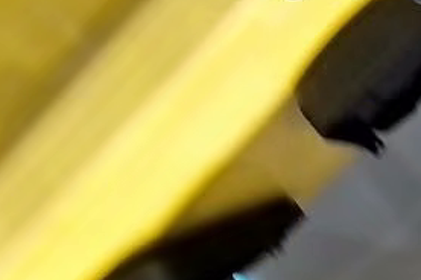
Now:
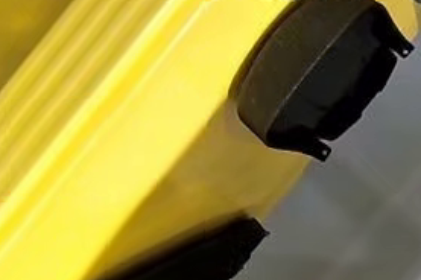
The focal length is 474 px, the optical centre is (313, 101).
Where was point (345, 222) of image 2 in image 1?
[389, 207]
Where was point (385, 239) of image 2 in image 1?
out of view
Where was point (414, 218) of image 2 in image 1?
out of view
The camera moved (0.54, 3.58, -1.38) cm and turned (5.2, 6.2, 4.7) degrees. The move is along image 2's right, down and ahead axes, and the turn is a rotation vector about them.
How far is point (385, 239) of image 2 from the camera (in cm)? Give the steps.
Match in image 1: out of view, so can't triangulate
Depth by eye ≈ 77.1 cm
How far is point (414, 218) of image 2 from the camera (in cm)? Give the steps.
Match in image 1: out of view, so can't triangulate
Depth by eye ≈ 76.7 cm
